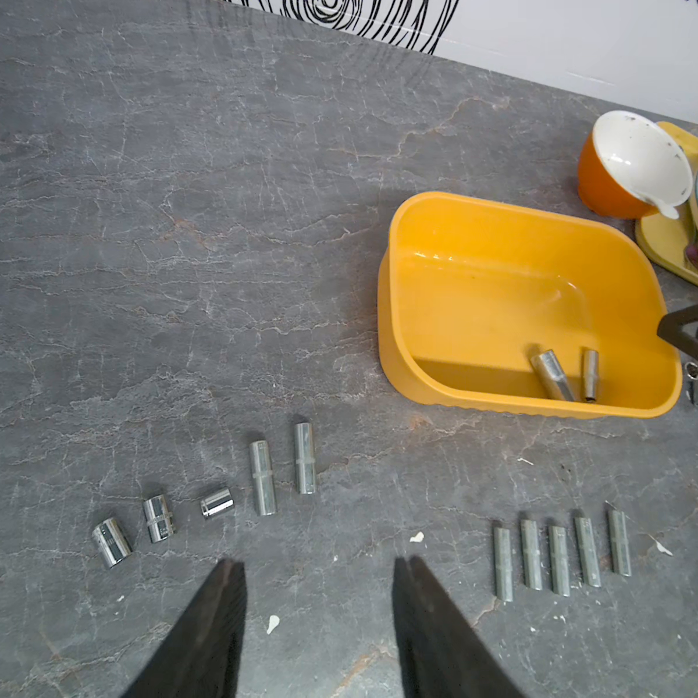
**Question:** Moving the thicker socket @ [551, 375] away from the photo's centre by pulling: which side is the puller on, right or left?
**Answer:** right

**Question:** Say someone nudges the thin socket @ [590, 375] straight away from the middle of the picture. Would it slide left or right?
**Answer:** right

